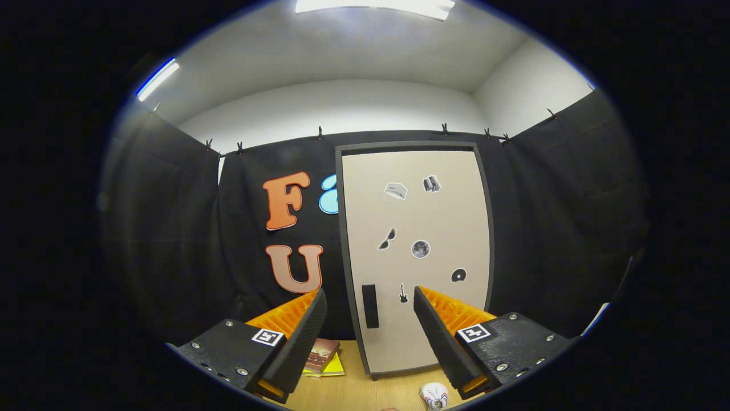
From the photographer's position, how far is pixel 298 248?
82.2cm

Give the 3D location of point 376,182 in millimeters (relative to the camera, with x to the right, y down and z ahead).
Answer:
(15, -79, 418)

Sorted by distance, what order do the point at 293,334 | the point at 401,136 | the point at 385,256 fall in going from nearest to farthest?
the point at 293,334, the point at 385,256, the point at 401,136

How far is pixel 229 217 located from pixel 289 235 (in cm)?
40.2

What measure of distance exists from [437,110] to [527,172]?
1187 millimetres

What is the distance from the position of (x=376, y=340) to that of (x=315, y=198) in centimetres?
74.0

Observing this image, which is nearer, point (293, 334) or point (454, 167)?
point (293, 334)

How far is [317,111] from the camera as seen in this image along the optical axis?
4.713ft

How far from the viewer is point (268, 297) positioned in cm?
76.5

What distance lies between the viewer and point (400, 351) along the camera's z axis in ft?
1.180

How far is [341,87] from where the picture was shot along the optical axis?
4.964 ft

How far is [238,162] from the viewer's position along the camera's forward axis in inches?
35.24

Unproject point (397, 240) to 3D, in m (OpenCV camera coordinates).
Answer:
(0.060, 0.069, 0.399)

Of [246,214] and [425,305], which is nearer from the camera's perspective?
[425,305]

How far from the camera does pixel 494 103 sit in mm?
1303

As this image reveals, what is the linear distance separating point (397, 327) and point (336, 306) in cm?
50.0

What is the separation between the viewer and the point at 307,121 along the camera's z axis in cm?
140.8

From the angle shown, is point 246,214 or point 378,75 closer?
point 246,214

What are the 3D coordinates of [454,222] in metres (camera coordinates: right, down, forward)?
(0.199, 0.025, 0.407)

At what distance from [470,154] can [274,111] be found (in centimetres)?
181.7

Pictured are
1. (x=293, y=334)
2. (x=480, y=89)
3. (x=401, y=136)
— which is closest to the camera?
(x=293, y=334)

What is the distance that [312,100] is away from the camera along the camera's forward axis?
1453 mm

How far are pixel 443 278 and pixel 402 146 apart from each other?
0.380m
